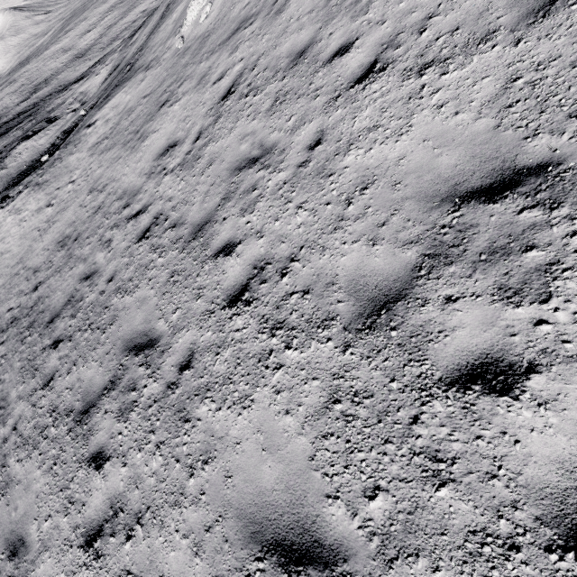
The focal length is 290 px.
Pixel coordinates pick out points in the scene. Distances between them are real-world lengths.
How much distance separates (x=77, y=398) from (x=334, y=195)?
21.1 ft

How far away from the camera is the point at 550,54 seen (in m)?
3.19

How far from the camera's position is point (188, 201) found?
6562 mm

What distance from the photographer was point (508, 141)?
3.11m

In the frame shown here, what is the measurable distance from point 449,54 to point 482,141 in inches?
64.2

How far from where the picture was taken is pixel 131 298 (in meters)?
6.30

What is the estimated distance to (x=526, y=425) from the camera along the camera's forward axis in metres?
2.24

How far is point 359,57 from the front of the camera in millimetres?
4914

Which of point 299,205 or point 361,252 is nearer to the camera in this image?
point 361,252

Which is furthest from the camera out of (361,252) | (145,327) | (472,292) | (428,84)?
(145,327)

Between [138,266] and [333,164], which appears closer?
[333,164]

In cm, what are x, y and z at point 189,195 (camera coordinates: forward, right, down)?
(664, -227, -215)

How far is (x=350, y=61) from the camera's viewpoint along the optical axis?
5008 mm

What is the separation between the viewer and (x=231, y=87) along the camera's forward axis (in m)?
7.29

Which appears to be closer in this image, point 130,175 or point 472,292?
point 472,292

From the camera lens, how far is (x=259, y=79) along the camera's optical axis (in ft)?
21.7

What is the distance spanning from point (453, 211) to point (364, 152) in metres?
1.64

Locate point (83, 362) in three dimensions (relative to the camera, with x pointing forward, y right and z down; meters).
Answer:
(6.38, -4.54, 1.65)

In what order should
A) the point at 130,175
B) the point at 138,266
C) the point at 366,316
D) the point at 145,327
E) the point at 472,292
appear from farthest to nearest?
the point at 130,175, the point at 138,266, the point at 145,327, the point at 366,316, the point at 472,292

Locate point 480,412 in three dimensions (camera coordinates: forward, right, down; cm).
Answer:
(242, 161, 104)

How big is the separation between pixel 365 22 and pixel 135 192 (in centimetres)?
707

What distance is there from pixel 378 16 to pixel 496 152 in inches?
150

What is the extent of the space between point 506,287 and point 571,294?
43 cm
